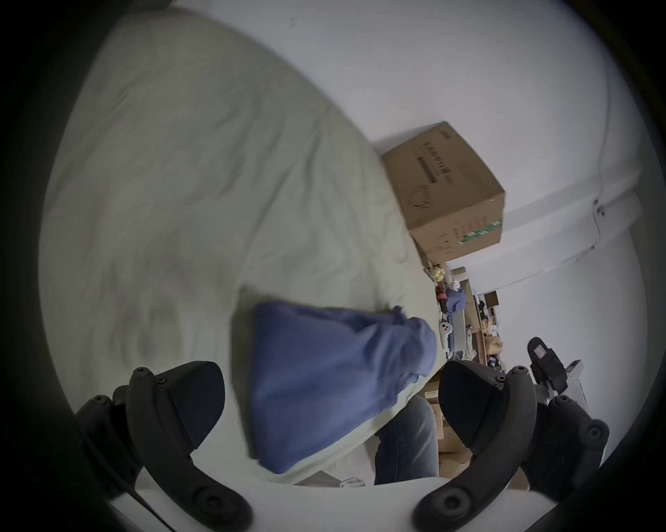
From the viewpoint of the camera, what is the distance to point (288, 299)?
19.6 centimetres

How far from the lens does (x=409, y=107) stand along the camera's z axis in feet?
2.58

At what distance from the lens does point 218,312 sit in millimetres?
134

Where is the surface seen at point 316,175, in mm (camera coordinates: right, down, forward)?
(-31, -162, 325)

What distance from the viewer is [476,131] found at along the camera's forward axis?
2.775 feet

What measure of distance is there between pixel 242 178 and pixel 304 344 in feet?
0.62

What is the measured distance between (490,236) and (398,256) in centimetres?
78.9

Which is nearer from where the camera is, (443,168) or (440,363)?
(440,363)

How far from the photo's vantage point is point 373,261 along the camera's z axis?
15.52 inches

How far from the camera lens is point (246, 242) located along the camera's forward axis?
0.579 ft

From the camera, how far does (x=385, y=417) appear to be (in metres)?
0.27

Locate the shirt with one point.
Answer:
(325,378)

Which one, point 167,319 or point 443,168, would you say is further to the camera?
point 443,168

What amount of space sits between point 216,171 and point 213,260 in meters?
0.10

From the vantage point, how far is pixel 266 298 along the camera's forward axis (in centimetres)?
17.5

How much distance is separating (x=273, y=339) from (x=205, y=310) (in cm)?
6.0

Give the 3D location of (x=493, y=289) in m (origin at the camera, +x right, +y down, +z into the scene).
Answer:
(2.367, 0.344, 2.278)

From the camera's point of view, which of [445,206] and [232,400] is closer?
[232,400]
